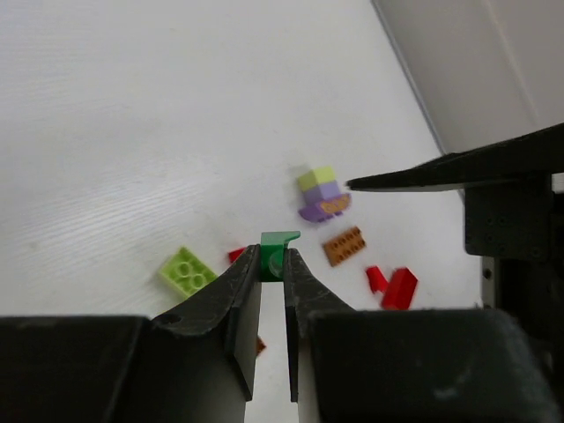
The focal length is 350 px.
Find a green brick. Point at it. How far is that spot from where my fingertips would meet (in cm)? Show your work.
Where the fingertips would meet: pixel (270, 254), depth ≈ 14.9 cm
Green brick: pixel (322, 175), depth ≈ 40.9 cm
Ahead = object depth - fingertip depth = 40.9 - 14.9 = 26.0 cm
Right of the fingertips ≈ 5.0 cm
Down from the fingertips ≈ -6.4 cm
Distance = √(ahead² + right² + down²) = √(26.0² + 5.0² + (-6.4)²) = 27.2 cm
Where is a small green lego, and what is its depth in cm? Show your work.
Position in the image: (185, 272)
Opposite edges: (175, 287), (199, 261)
Size in the image = √((199 - 175)² + (287 - 261)²) = 35 px
Physical size ≈ 3.1 cm
Depth = focal length · physical size / size in the image = 350 · 3.1 / 35 = 31.0 cm
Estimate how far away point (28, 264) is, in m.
0.251
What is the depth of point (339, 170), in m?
0.476
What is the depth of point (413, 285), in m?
0.476
